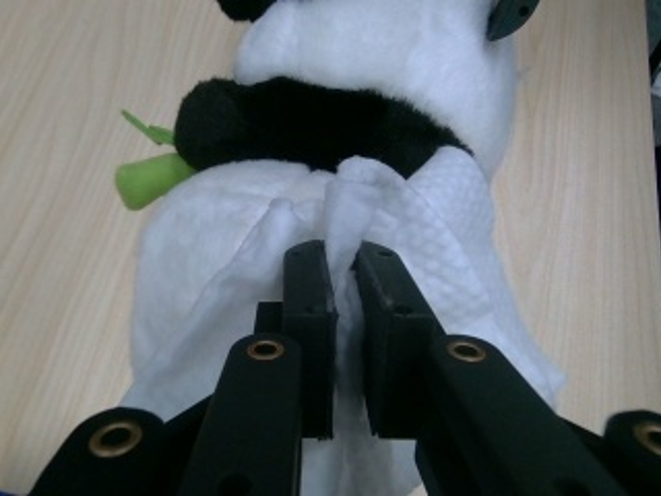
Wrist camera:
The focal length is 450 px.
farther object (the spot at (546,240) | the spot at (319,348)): spot at (546,240)
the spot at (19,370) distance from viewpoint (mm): 233
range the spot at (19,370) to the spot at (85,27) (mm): 249
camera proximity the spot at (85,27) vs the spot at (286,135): spot at (286,135)
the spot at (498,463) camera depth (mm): 50
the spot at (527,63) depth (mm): 293
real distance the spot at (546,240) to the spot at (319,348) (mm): 214
